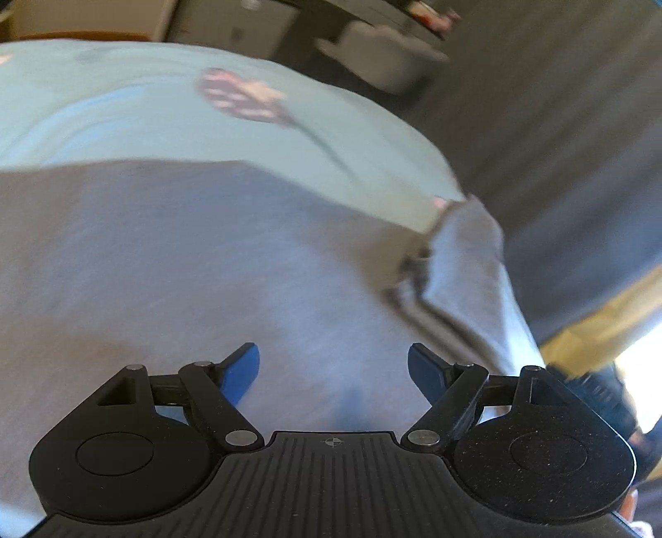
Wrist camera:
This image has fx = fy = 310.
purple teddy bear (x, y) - no purple teddy bear visible
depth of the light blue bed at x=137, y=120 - 223 millimeters
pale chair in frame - yes
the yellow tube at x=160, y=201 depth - not in the image
